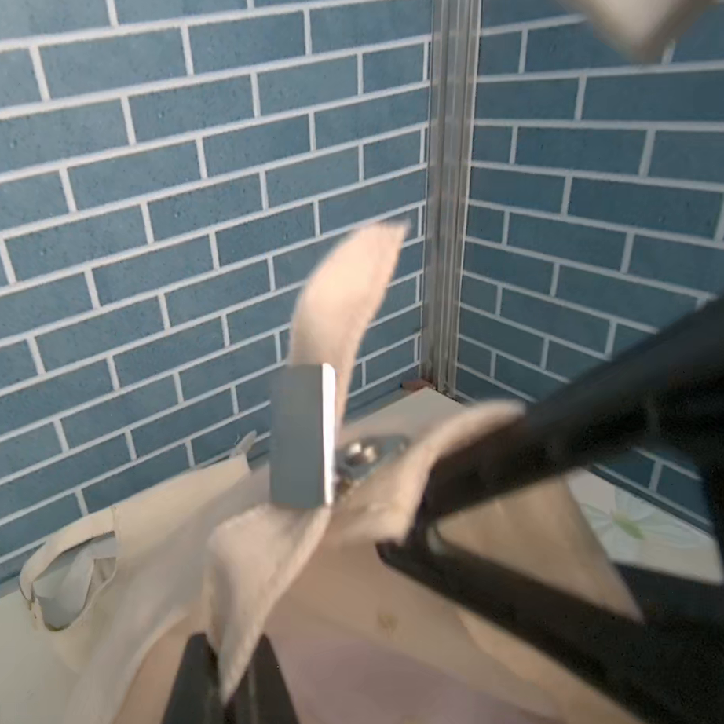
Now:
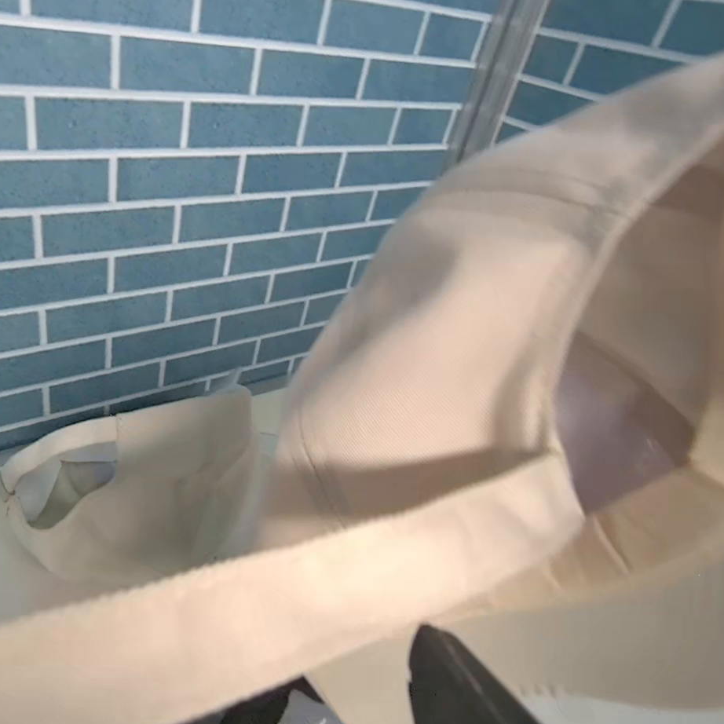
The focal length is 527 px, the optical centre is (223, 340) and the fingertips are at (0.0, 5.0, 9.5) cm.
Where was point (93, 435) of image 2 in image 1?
[90, 529]
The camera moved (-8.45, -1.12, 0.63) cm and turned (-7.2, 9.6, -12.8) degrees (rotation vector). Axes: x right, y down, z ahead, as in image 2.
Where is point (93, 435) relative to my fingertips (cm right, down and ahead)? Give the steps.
In image 1: (90, 529)
Lens distortion: small
Without the rotation = (90, 529) rotated by (7.2, -9.6, 12.8) degrees = (-36, 422)
Parallax in x = -36 - 93 = -129 px
Pixels from centre = -36 - 223 = -259 px
Depth = (focal length * move right - pixels from centre * move ahead) / parallax = (527 * (-8.45) - (-259) * 0.63) / (-129) = (-4453.15 - (-163.17)) / (-129) = -4289.98 / (-129) = 33.3 cm
Right of the camera ~ -8.2 cm
Down from the camera ~ 5.6 cm
Offset = (right, down, depth) - fingertips = (-8.2, 5.6, 33.3) - (0.0, 5.0, 9.5) = (-8.2, 0.6, 23.8) cm
Would closing now pinch that exact spot? no
